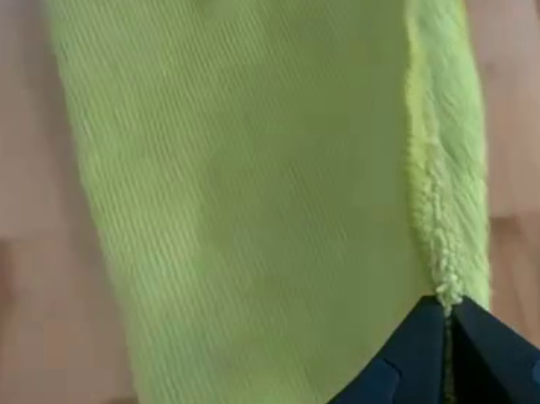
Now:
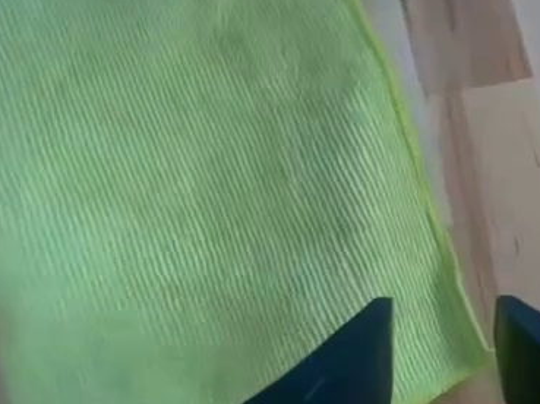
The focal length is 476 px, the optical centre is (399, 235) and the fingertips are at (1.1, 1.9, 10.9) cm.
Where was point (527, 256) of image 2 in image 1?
out of view
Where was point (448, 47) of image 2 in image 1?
out of view
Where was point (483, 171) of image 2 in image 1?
out of view
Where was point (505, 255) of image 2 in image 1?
out of view
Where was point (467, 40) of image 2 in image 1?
out of view
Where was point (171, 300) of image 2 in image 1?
[270, 288]
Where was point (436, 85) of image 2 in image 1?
out of view
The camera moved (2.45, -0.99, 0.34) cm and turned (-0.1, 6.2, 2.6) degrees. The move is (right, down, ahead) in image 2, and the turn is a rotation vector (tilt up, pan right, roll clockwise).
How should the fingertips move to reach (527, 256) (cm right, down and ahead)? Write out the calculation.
In image 1: out of view, so can't triangulate
Depth by eye: about 17.0 cm
Right of the camera = (x - centre x) * depth / focal length = (527 - 399) * 17.0 / 476 = 4.6 cm
Down from the camera = (y - centre y) * depth / focal length = (256 - 235) * 17.0 / 476 = 0.8 cm
From the fingertips = (right, down, depth) - fingertips = (4.6, 0.8, 17.0) - (1.1, 1.9, 10.9) = (3.5, -1.1, 6.1) cm
Between the fingers? no
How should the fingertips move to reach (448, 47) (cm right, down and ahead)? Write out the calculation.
In image 1: out of view, so can't triangulate
Depth by eye: about 18.4 cm
Right of the camera = (x - centre x) * depth / focal length = (448 - 399) * 18.4 / 476 = 1.9 cm
Down from the camera = (y - centre y) * depth / focal length = (47 - 235) * 18.4 / 476 = -7.3 cm
From the fingertips = (right, down, depth) - fingertips = (1.9, -7.3, 18.4) - (1.1, 1.9, 10.9) = (0.8, -9.2, 7.5) cm
Between the fingers? no
